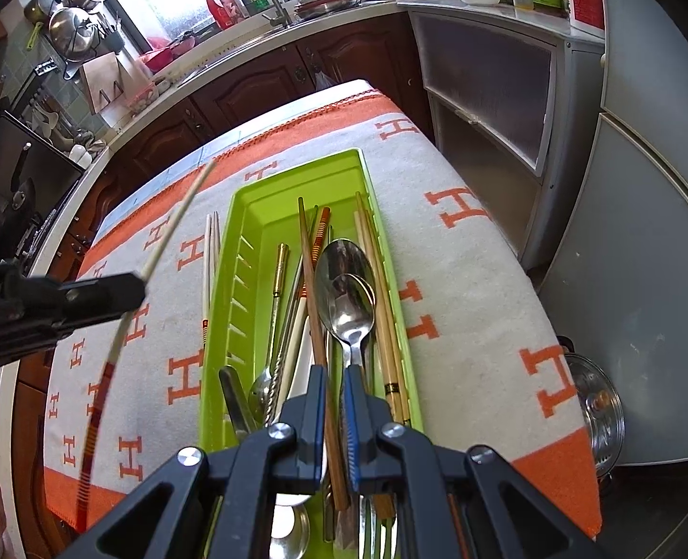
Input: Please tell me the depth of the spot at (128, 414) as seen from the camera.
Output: approximately 20.4 cm
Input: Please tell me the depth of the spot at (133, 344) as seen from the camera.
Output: approximately 25.1 cm
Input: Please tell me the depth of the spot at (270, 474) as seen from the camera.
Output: approximately 6.1 cm
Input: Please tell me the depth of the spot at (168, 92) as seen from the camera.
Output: approximately 76.7 cm
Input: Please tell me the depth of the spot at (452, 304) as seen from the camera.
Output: approximately 17.7 cm
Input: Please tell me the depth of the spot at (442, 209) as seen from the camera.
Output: approximately 22.0 cm
